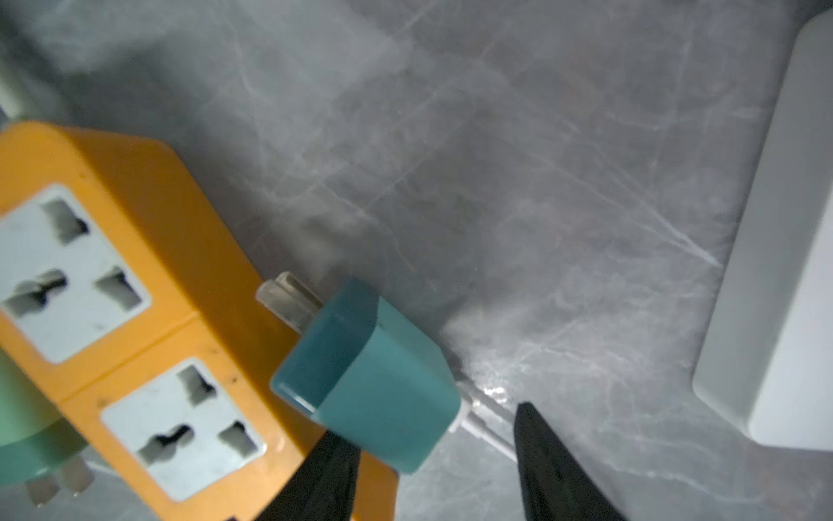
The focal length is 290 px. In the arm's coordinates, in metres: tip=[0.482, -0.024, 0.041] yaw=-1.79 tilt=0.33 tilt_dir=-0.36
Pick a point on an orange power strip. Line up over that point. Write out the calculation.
Orange power strip: at (113, 294)
Spot straight below the gripper: (428, 378)
Error right in the image ≈ -0.084 m
Error up in the image ≈ 0.043 m
Image right, in the arm's axes = (cos(yaw), sin(yaw)) = (cos(-1.79), sin(-1.79)) = (-0.217, -0.976)
Image up, in the arm's axes = (-sin(yaw), cos(yaw)) = (0.976, -0.217)
Move = error right × image right + error up × image up = -0.084 × (-0.217, -0.976) + 0.043 × (0.976, -0.217) = (0.060, 0.073) m
Goal = tip + move = (0.482, -0.024) + (0.060, 0.073) = (0.542, 0.049) m
Distance to move = √(0.060² + 0.073²) = 0.094 m
Already lined up (within 0.02 m)? 0.094 ≥ 0.02, so no
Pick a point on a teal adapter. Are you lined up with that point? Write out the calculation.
Teal adapter: at (374, 379)
Spot straight below the gripper: (428, 378)
Error right in the image ≈ -0.015 m
Error up in the image ≈ 0.022 m
Image right, in the arm's axes = (cos(yaw), sin(yaw)) = (cos(-1.79), sin(-1.79)) = (-0.217, -0.976)
Image up, in the arm's axes = (-sin(yaw), cos(yaw)) = (0.976, -0.217)
Move = error right × image right + error up × image up = -0.015 × (-0.217, -0.976) + 0.022 × (0.976, -0.217) = (0.025, 0.010) m
Goal = tip + move = (0.482, -0.024) + (0.025, 0.010) = (0.507, -0.014) m
Distance to move = √(0.025² + 0.010²) = 0.027 m
Lined up (within 0.02 m)? 0.027 ≥ 0.02, so no
